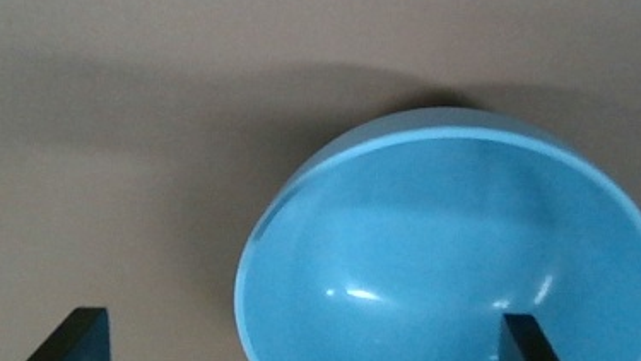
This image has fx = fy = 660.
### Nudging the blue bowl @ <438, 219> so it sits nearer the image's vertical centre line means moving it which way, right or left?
Left.

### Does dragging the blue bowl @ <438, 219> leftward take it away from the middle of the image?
No.

